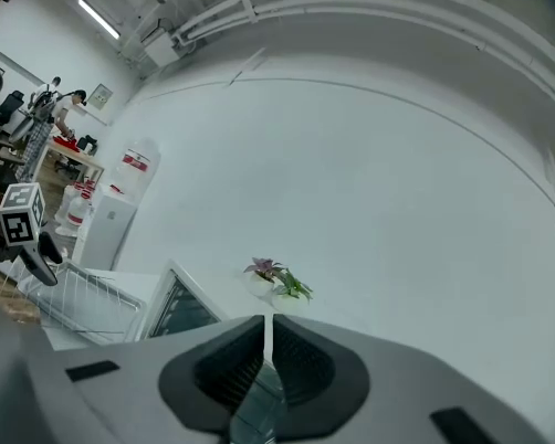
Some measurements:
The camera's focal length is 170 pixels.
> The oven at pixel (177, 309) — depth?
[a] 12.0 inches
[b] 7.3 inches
a
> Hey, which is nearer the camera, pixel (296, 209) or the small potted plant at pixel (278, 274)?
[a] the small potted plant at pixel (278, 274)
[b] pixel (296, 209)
a
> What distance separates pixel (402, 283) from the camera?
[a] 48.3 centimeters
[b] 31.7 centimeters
a
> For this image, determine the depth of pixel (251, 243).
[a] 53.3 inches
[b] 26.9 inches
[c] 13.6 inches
b
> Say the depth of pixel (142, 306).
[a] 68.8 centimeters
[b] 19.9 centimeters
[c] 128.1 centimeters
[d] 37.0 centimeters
d
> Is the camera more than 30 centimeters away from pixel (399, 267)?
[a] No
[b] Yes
b
